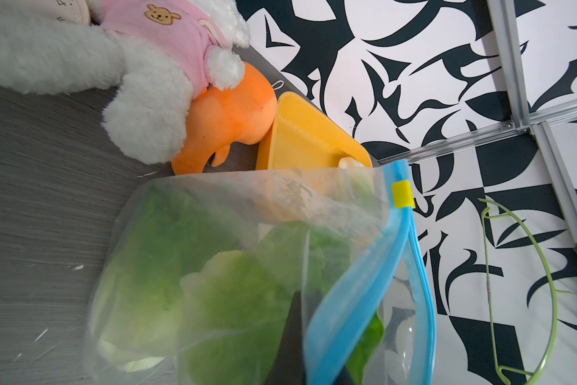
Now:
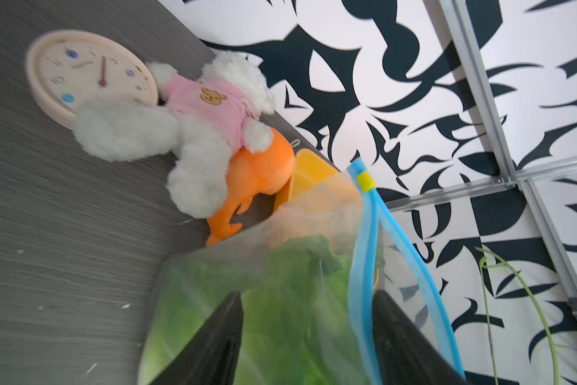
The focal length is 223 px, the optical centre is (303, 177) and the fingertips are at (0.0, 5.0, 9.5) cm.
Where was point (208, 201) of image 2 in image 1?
[157, 141]
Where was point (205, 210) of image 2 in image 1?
[154, 152]
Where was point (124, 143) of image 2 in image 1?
[32, 65]
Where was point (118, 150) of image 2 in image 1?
[23, 73]
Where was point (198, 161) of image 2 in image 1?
[141, 92]
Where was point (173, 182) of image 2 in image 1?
[109, 117]
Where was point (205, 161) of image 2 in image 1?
[150, 92]
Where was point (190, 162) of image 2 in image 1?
[131, 93]
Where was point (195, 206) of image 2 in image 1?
[140, 146]
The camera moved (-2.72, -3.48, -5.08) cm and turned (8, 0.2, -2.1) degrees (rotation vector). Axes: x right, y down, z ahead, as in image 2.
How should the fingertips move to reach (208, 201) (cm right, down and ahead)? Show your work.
In image 1: (157, 141)
Lens distortion: small
Corrected for the turn = (157, 141) rotated by (-8, -0.2, 2.1) degrees = (159, 167)
Shift in x = 159 - 208 = -49 px
Pixels from centre = 159 - 303 = -144 px
Depth = (focal length * move right - pixels from centre * move ahead) / shift = (223 * (-2.72) - (-144) * (-5.08)) / (-49) = (-606.56 - 731.52) / (-49) = -1338.08 / (-49) = 27.3 cm
Right of the camera = (x - centre x) * depth / focal length = (208 - 303) * 27.3 / 223 = -11.6 cm
Down from the camera = (y - centre y) * depth / focal length = (201 - 177) * 27.3 / 223 = 2.9 cm
Offset = (right, down, depth) - fingertips = (-11.6, 2.9, 27.3) - (0.0, 5.0, 9.5) = (-11.6, -2.1, 17.8) cm
Is that point where the fingertips would close? no
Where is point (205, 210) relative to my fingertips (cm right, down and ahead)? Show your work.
In image 1: (154, 152)
Lens distortion: small
Corrected for the turn = (154, 152) rotated by (-8, -0.2, 2.1) degrees = (154, 178)
Shift in x = 154 - 205 = -51 px
Pixels from centre = 154 - 303 = -149 px
Depth = (focal length * move right - pixels from centre * move ahead) / shift = (223 * (-2.72) - (-149) * (-5.08)) / (-51) = (-606.56 - 756.92) / (-51) = -1363.48 / (-51) = 26.7 cm
Right of the camera: about -11.8 cm
Down from the camera: about 3.7 cm
Offset = (right, down, depth) - fingertips = (-11.8, 3.7, 26.7) - (0.0, 5.0, 9.5) = (-11.8, -1.3, 17.2) cm
Is that point where the fingertips would close? no
